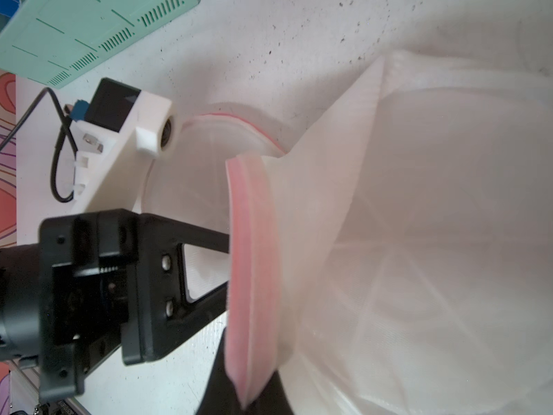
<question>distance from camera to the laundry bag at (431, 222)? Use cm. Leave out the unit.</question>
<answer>13.5</answer>
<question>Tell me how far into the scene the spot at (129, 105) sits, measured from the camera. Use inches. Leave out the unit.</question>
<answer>5.2</answer>
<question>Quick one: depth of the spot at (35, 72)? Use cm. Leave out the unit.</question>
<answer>30.4</answer>
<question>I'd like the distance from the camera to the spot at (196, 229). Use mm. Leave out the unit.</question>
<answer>135</answer>
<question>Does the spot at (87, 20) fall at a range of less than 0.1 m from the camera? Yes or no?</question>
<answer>no</answer>
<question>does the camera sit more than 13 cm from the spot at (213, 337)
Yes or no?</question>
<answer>yes</answer>
